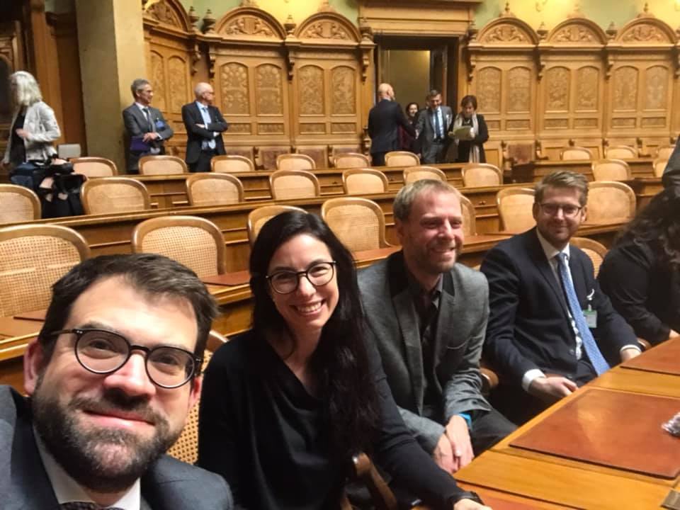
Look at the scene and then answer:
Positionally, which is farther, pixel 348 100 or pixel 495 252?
pixel 348 100

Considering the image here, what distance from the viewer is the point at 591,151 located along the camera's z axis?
1032cm

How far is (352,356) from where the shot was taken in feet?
5.02

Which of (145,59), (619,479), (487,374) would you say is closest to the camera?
(619,479)

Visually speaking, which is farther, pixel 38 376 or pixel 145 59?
pixel 145 59

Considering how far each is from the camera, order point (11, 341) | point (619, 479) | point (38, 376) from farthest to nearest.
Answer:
point (11, 341)
point (619, 479)
point (38, 376)

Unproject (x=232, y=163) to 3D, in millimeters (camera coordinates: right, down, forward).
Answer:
(-1072, -916, 6293)

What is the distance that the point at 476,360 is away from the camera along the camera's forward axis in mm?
2035

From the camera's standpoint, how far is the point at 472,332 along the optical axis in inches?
79.7

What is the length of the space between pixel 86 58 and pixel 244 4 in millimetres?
2823

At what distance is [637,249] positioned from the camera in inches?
105

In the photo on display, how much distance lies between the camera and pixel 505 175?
31.5 feet

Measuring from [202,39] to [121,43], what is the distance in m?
1.96

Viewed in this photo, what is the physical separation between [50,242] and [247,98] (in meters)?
7.07

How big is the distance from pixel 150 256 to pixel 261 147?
8.44 m

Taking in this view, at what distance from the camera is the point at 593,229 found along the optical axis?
12.9 ft

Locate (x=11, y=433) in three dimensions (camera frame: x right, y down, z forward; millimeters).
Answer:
(-412, 223, 790)

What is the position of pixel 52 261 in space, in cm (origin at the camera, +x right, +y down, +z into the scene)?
(-111, 3, 244)

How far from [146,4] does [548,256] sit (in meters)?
6.52

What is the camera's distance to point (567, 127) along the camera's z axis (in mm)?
10414

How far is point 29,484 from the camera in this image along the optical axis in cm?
81

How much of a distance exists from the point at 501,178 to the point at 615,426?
517cm

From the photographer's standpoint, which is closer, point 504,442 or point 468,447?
point 504,442
